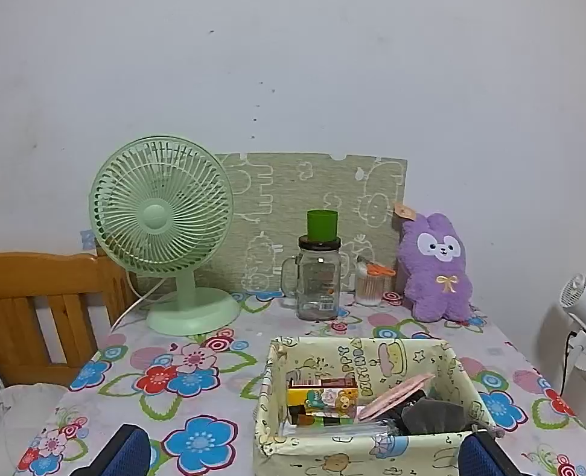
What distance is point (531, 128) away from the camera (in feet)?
2.29

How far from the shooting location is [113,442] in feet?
0.28

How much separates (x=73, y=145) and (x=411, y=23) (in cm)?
72.8

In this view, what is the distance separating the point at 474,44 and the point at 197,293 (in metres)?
0.78

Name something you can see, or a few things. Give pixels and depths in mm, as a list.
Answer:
- yellow fabric storage box [363, 474]: 237 mm
- wooden bed headboard [8, 305]: 713 mm
- small orange-lidded jar [372, 287]: 687 mm
- purple plush bunny [438, 269]: 637 mm
- green desk fan [165, 239]: 502 mm

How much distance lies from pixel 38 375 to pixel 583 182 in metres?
1.49

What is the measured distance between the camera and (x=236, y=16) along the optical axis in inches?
25.00

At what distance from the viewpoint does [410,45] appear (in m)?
0.66

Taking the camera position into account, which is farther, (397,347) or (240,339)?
(240,339)

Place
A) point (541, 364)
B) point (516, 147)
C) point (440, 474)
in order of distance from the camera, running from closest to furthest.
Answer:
point (440, 474) < point (516, 147) < point (541, 364)

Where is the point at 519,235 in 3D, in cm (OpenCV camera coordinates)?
(52.4, -3.1, 75.4)

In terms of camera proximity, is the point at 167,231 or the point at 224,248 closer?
the point at 167,231

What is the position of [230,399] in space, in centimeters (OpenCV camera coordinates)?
(-7.9, 19.5, 41.9)

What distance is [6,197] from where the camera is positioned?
0.68 meters

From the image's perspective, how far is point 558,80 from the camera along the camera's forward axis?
0.67m

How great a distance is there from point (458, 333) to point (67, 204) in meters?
0.82

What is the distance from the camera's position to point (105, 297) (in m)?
0.71

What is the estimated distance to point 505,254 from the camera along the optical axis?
2.503 ft
